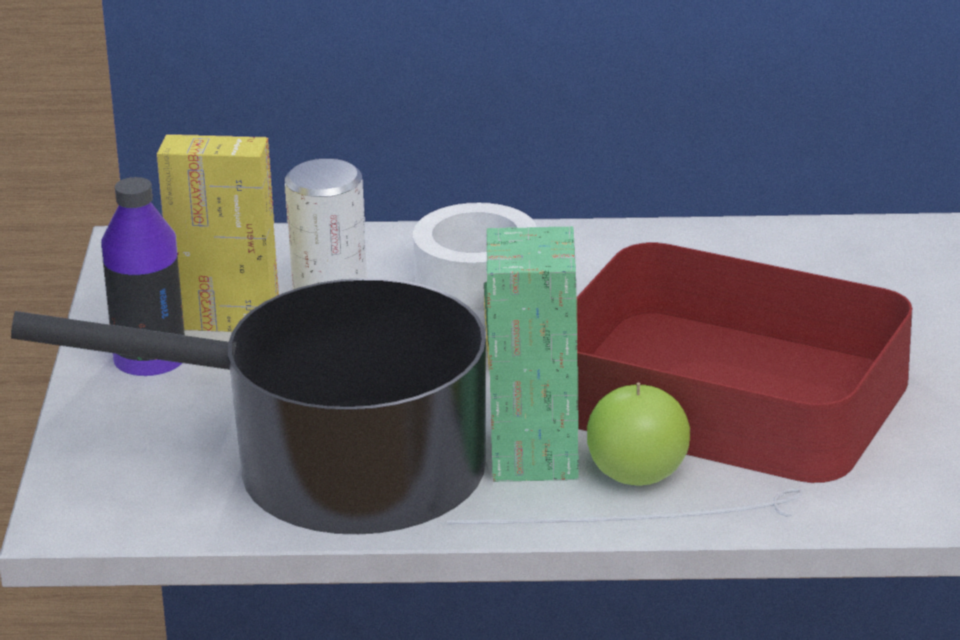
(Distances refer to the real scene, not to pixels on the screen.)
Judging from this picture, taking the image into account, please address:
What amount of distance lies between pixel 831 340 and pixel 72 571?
666 mm

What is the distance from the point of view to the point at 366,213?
2864 millimetres

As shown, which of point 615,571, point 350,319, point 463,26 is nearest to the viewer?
point 615,571

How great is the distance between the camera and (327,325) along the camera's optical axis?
229.9 centimetres

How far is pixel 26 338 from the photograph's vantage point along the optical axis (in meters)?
2.191

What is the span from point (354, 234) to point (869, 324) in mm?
445

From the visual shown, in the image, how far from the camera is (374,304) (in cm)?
229.4

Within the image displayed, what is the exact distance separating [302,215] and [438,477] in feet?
1.135

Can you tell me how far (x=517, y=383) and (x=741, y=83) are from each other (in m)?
0.699

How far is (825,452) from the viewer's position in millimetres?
2205

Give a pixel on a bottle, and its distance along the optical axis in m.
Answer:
(141,272), 2.337 m

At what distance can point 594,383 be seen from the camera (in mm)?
2266

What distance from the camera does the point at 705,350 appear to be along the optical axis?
7.849 feet

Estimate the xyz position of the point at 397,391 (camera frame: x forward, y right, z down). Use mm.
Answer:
(2330, -68, 59)

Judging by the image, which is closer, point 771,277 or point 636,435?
point 636,435

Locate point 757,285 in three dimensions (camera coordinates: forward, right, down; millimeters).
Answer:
(2389, 233, -29)

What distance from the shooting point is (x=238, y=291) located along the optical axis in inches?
95.45
